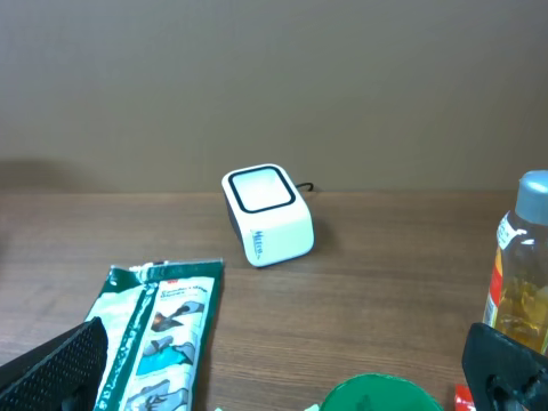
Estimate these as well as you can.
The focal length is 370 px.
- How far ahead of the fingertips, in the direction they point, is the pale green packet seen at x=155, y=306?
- 0.228 m
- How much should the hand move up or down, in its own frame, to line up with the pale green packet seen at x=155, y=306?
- down by 0.181 m
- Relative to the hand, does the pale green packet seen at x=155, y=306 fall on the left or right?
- left
